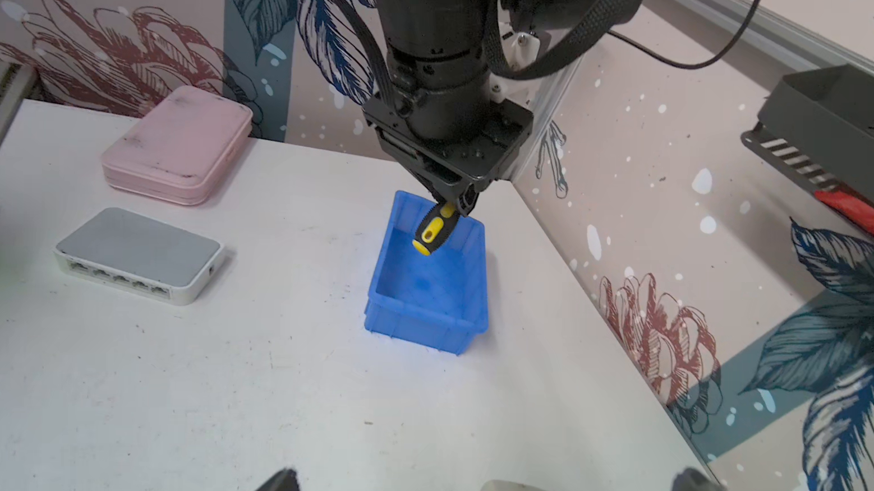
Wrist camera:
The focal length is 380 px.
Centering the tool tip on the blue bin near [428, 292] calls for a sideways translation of 0.078 m to the left.
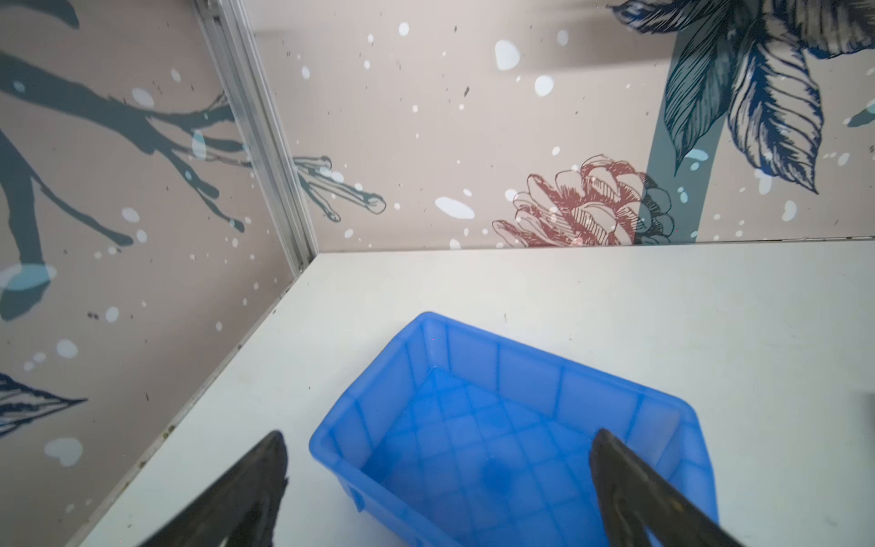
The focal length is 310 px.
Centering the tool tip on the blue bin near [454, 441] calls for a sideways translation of 0.014 m to the right.
